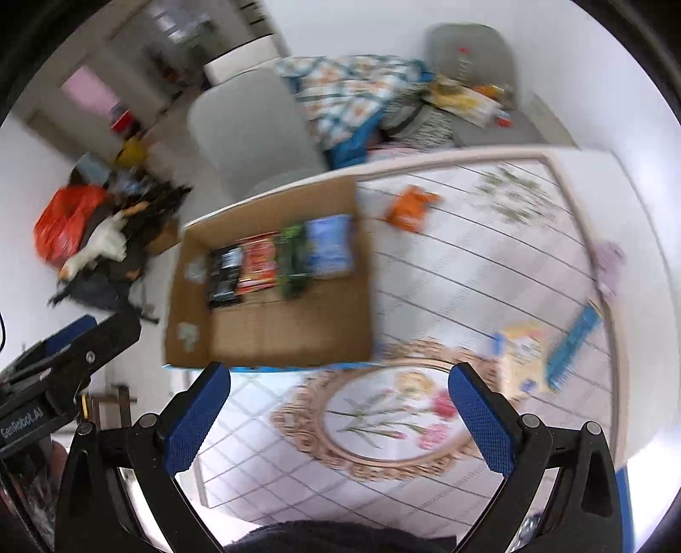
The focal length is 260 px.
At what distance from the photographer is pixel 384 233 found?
1.402ft

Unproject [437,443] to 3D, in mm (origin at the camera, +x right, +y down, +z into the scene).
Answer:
(143, 224, 313)

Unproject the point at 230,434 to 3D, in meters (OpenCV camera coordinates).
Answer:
(-0.197, 0.267, 0.397)

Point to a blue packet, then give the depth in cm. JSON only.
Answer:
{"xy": [332, 245], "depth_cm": 38.9}

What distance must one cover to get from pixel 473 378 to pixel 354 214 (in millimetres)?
372

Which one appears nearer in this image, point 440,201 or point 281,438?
point 281,438

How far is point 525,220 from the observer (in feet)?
1.192

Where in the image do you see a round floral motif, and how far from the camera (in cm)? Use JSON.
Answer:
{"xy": [383, 417], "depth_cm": 34.6}

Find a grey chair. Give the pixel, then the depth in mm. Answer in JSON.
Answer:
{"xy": [251, 128], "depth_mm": 719}

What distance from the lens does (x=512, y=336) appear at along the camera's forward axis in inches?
11.37

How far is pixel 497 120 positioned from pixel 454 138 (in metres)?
0.222

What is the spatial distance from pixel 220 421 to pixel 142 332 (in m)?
1.660

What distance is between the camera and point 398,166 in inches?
18.12

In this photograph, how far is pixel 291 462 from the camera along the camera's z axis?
1.171 feet

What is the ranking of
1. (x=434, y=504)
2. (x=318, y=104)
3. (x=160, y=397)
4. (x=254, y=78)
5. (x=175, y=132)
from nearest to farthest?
(x=434, y=504) → (x=254, y=78) → (x=318, y=104) → (x=160, y=397) → (x=175, y=132)

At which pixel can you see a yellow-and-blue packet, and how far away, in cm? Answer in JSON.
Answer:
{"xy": [536, 353], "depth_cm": 27.0}

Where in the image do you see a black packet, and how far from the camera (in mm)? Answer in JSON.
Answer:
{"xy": [224, 277], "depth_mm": 455}

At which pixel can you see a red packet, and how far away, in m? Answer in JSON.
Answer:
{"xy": [258, 266], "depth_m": 0.436}

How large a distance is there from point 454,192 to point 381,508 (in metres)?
0.546

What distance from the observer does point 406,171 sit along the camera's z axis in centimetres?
45.3

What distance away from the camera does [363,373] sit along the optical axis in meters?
0.373

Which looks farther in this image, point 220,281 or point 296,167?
point 296,167

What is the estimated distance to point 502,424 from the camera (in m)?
0.063
